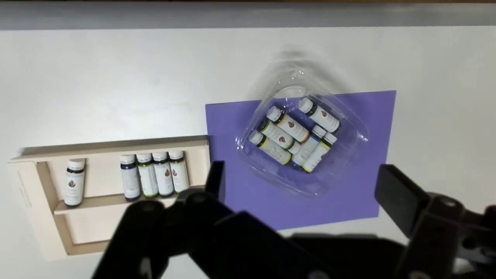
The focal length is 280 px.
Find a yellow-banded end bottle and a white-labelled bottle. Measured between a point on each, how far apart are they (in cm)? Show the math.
Yellow-banded end bottle: at (279, 154), depth: about 48.3 cm
White-labelled bottle: at (161, 156), depth: about 45.5 cm
Offset across the image: about 19.3 cm
Depth offset = 48.3 - 45.5 = 2.8 cm
Straight-line distance = sqrt(offset across the image^2 + depth offset^2) = sqrt(19.3^2 + 2.8^2) = 19.5 cm
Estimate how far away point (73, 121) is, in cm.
43.2
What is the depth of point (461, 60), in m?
0.502
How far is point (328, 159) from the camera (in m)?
0.527
